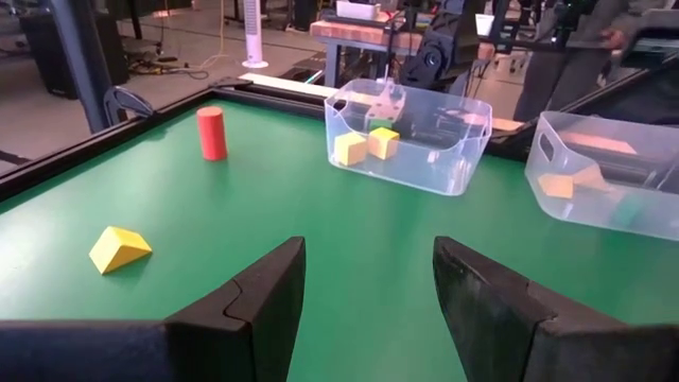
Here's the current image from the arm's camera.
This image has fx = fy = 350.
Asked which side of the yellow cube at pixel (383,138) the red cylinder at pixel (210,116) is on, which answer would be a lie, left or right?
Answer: right
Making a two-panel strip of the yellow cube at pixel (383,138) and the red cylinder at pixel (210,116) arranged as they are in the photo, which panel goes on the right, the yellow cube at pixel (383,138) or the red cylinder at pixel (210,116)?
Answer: the yellow cube
